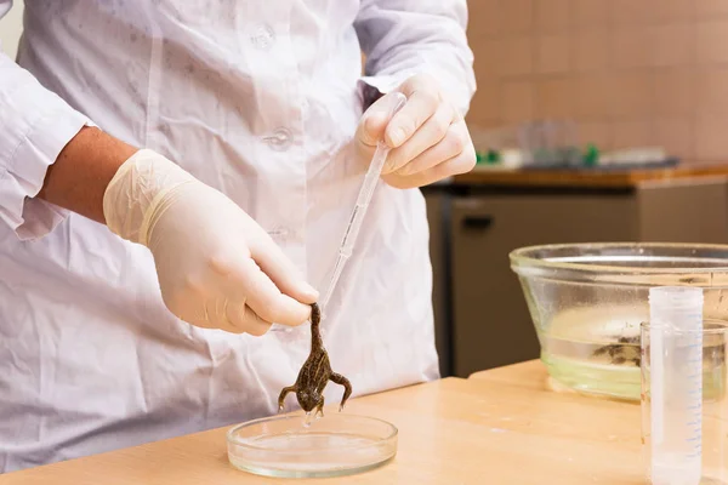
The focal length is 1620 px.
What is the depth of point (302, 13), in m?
1.184
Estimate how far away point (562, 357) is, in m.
1.173
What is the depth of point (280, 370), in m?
1.158
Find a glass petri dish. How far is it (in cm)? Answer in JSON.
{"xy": [311, 445], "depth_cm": 99.5}
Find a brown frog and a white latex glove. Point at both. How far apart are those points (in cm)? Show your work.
Brown frog: at (316, 374), depth ≈ 100.3 cm
White latex glove: at (205, 250), depth ≈ 97.2 cm
Offset across the image ≈ 10.0 cm
Depth offset = 100.3 - 97.2 = 3.1 cm
Straight-line distance = √(offset across the image² + depth offset²) = √(10.0² + 3.1²) = 10.5 cm
